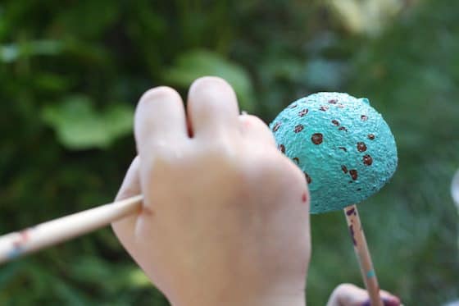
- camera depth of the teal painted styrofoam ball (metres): 0.372
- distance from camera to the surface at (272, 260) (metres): 0.339
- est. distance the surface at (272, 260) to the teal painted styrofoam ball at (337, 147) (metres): 0.067
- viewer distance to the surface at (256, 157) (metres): 0.330
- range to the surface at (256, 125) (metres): 0.345
